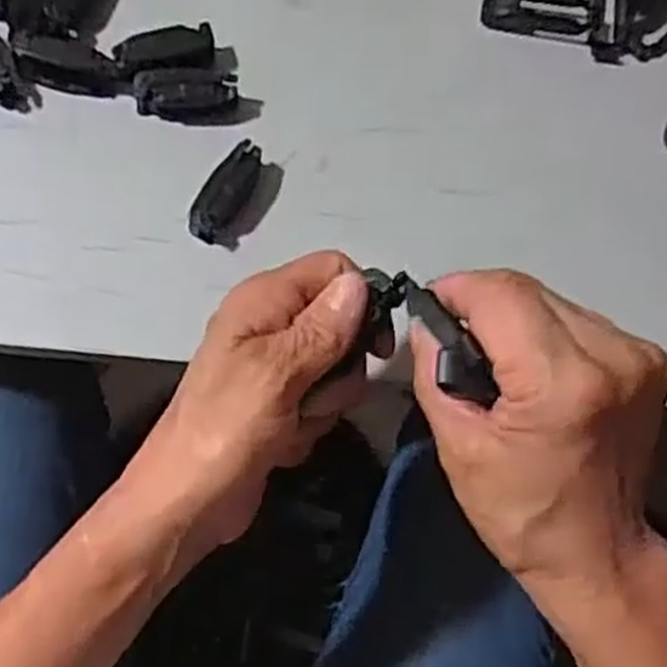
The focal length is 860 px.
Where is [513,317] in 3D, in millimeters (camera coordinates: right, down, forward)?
(56, -4, 278)

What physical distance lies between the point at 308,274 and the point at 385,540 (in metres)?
0.204

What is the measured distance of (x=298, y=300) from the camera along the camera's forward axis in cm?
31.9

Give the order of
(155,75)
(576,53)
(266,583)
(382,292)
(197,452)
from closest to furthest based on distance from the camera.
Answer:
(197,452) → (382,292) → (155,75) → (576,53) → (266,583)

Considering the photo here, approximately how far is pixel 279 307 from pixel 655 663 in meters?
0.179

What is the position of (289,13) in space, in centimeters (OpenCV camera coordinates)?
(-2.4, -16.0, 45.5)

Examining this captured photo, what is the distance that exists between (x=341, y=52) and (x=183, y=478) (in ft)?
0.852

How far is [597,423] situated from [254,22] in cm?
28.5

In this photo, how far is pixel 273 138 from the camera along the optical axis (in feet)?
1.412

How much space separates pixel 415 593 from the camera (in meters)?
0.458

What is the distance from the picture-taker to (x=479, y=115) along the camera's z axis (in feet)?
1.446

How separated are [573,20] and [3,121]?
0.283m

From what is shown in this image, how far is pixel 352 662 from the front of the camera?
0.463 meters

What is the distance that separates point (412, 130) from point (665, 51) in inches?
5.30

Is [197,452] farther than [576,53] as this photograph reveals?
No

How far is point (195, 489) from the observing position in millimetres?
279

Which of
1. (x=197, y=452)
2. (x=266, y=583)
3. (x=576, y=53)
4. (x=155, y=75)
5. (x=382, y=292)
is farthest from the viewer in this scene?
(x=266, y=583)

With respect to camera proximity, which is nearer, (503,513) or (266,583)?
(503,513)

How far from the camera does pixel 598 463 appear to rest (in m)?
0.276

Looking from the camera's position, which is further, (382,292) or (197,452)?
(382,292)

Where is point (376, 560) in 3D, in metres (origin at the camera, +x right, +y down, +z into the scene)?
(0.024, 0.128, 0.477)

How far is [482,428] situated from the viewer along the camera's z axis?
0.288 meters

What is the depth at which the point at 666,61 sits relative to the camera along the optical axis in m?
0.467
